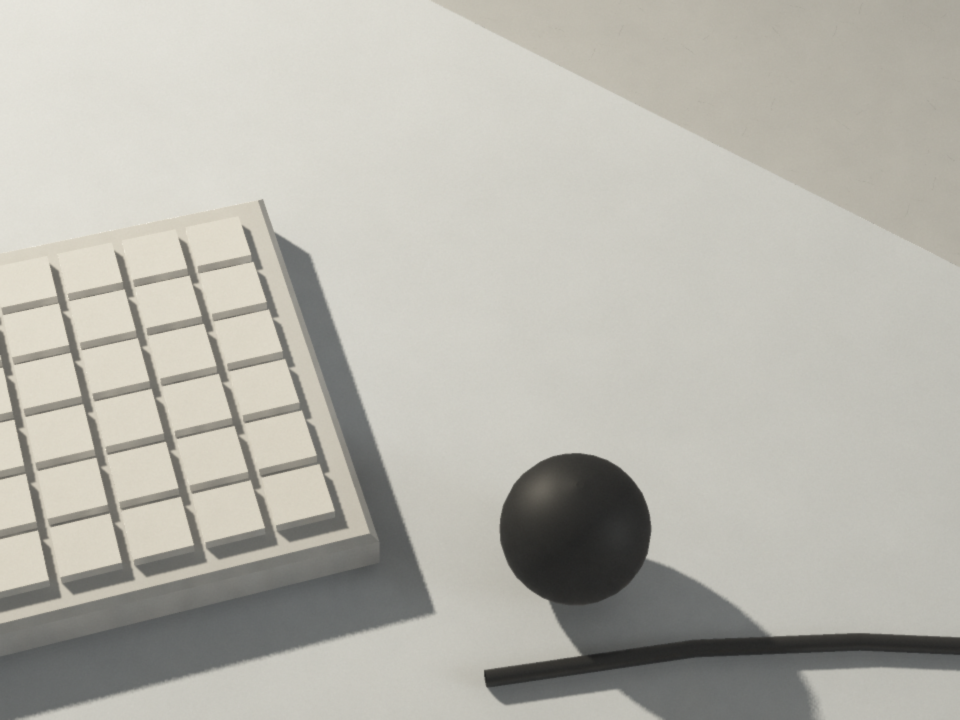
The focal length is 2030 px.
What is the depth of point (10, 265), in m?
0.589
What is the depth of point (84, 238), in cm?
60.1
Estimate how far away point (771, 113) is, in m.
1.857
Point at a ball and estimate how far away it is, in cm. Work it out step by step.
Pixel: (575, 529)
Edges: (541, 596), (609, 461)
Apparent size = sqrt((609 - 541)^2 + (596 - 461)^2) = 151 px
True size: about 3.9 cm
Depth = focal length * true size / apparent size = 2030 * 3.9 / 151 = 52.4 cm
